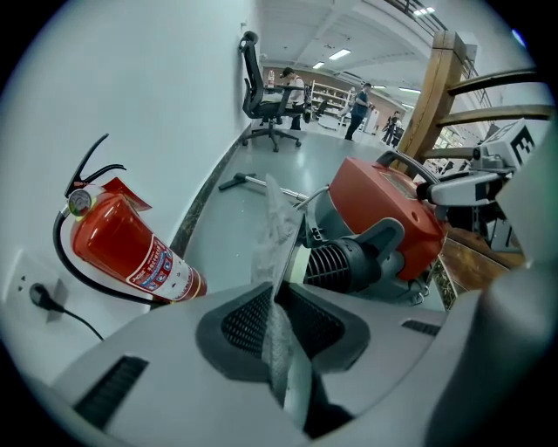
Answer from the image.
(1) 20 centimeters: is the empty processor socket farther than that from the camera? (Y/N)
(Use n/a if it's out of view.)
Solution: n/a
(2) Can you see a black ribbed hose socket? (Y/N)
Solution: Y.
